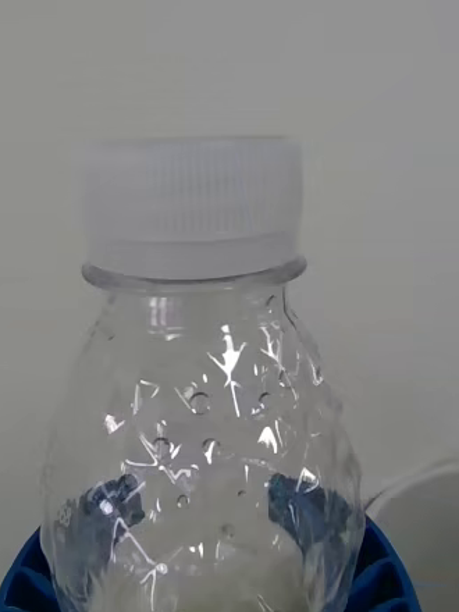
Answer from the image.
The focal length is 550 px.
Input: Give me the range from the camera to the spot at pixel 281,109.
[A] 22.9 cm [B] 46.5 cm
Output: [A] 22.9 cm
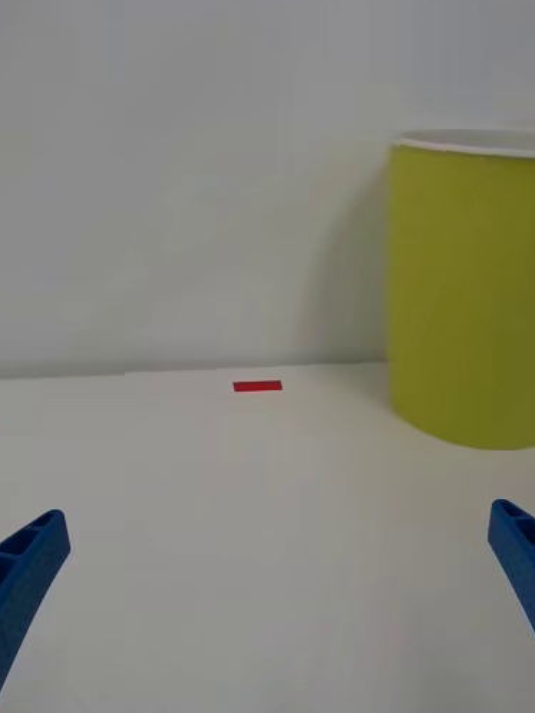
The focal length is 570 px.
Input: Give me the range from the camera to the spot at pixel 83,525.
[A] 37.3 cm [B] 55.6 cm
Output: [A] 37.3 cm
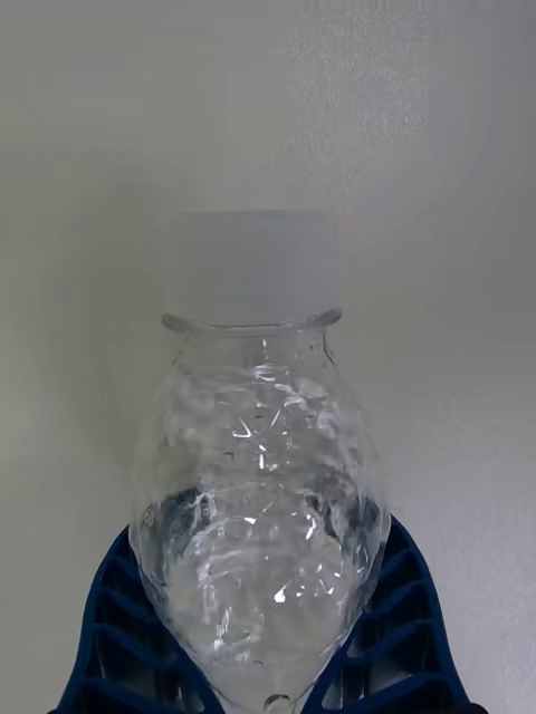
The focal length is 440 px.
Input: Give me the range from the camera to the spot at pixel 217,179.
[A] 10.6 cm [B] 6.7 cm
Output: [A] 10.6 cm
